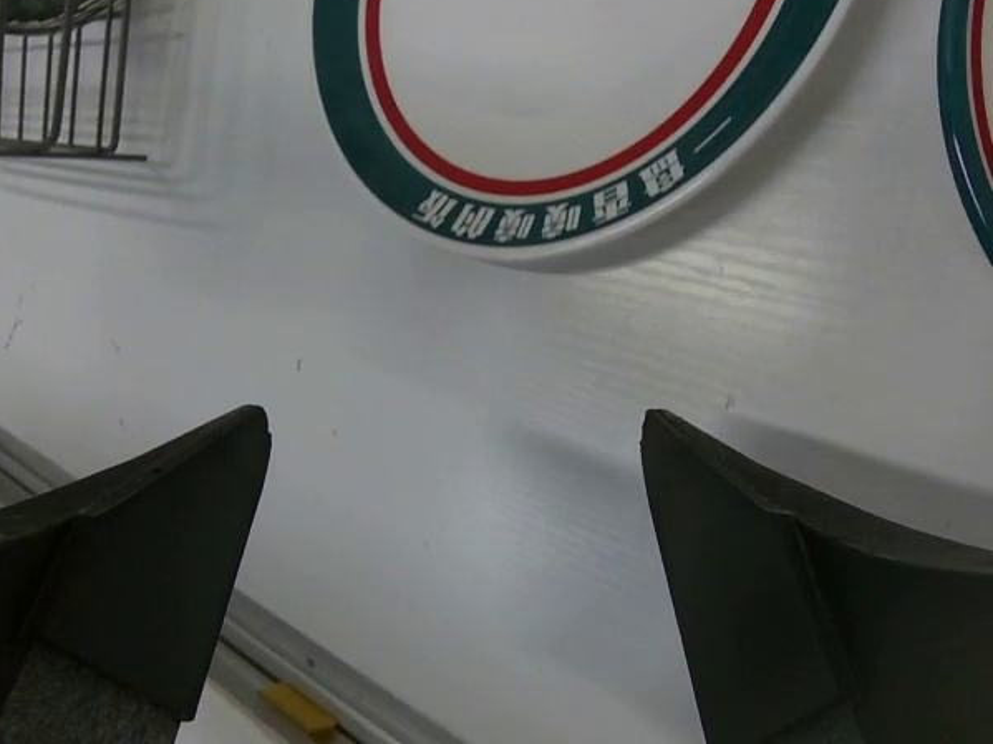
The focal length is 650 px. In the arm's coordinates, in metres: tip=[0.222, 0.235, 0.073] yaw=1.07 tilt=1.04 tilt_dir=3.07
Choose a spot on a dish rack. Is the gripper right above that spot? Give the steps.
Dish rack: at (33, 88)
Spot straight below the gripper: (572, 410)
Gap right in the image ≈ -0.353 m
Gap up in the image ≈ 0.181 m
Image right, in the arm's axes = (cos(yaw), sin(yaw)) = (cos(1.07), sin(1.07)) = (0.480, 0.877)
Image up, in the arm's axes = (-sin(yaw), cos(yaw)) = (-0.877, 0.480)
Move = gap right × image right + gap up × image up = -0.353 × (0.480, 0.877) + 0.181 × (-0.877, 0.480) = (-0.328, -0.223) m
Goal = tip + move = (0.222, 0.235) + (-0.328, -0.223) = (-0.106, 0.012) m
Distance to move = √((-0.328)² + (-0.223)²) = 0.397 m
Lined up (within 0.02 m)? 0.397 ≥ 0.02, so no
